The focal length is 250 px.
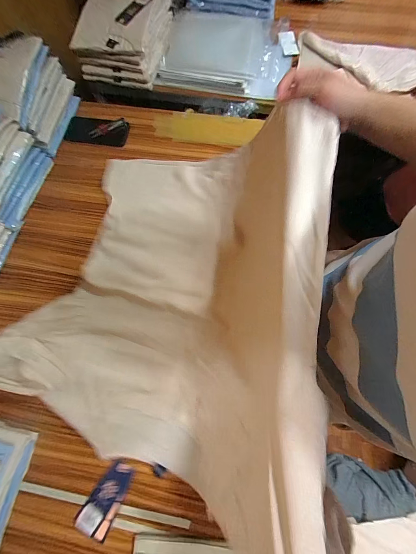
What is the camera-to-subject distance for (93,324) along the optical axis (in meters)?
0.53

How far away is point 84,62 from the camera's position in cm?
68.9

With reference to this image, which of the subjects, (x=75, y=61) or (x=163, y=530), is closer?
(x=163, y=530)

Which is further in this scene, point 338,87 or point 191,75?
point 191,75

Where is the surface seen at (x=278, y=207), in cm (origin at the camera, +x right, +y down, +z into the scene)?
(13.1, -12.9, 46.2)

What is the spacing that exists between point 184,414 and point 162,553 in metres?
0.20

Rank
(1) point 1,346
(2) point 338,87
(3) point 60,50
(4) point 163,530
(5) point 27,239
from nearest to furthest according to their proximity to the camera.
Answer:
(2) point 338,87 → (4) point 163,530 → (1) point 1,346 → (5) point 27,239 → (3) point 60,50

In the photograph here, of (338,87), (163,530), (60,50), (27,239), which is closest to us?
(338,87)

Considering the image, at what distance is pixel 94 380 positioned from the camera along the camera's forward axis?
0.49 metres

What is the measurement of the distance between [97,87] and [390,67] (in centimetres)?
84.7

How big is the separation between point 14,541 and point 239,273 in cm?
61.0

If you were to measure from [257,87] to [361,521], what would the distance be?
3.948 feet

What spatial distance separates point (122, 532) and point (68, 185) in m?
0.74

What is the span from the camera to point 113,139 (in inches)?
26.48

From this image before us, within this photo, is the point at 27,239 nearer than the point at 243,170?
No

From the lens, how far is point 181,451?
1.461ft

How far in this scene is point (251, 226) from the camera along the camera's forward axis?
517 millimetres

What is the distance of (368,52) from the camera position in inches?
28.22

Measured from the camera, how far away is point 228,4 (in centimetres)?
72.6

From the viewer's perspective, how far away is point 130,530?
1.367 ft

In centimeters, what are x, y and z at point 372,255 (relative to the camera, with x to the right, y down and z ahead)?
(23.1, -3.1, 34.8)

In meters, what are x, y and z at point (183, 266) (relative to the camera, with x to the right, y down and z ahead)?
(-0.057, -0.024, 0.570)

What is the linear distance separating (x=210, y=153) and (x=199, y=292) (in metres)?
0.39
